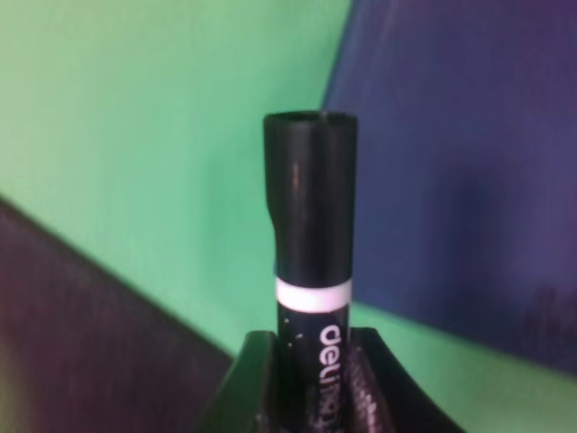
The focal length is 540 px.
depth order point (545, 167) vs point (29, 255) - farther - point (29, 255)
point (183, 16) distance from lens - 237 mm
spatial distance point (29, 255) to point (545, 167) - 229 mm
